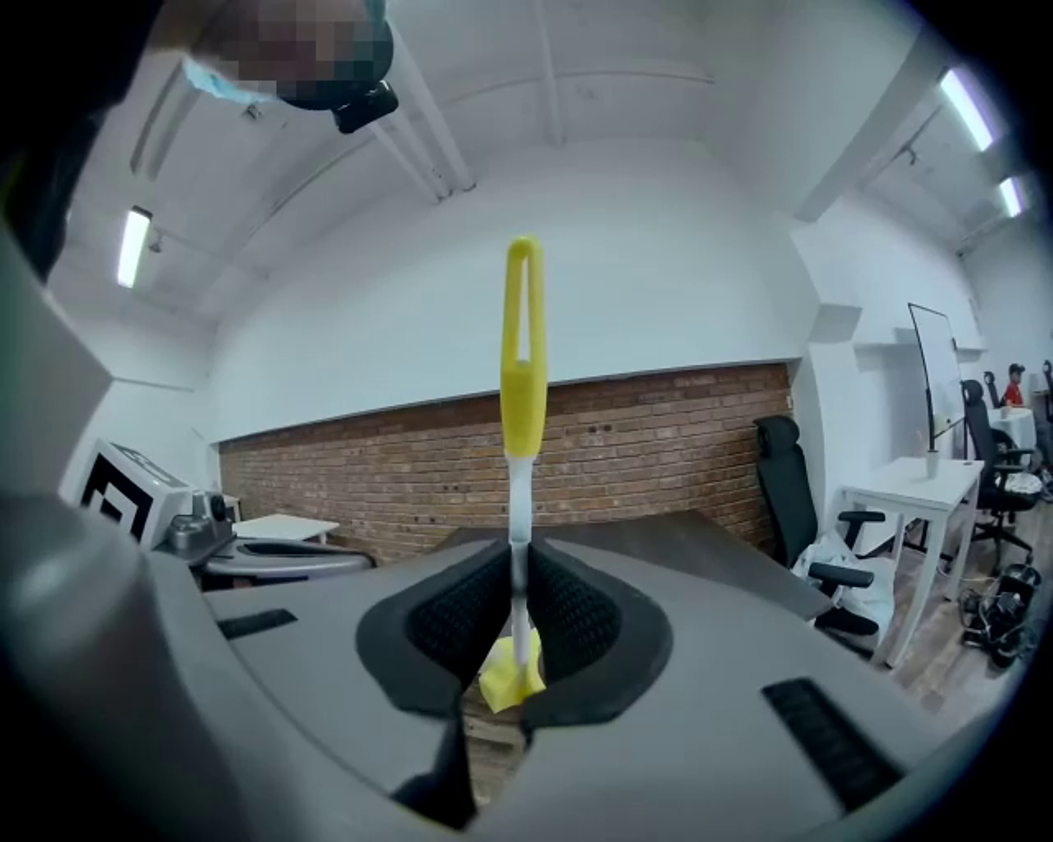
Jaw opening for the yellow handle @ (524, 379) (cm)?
1.7 cm

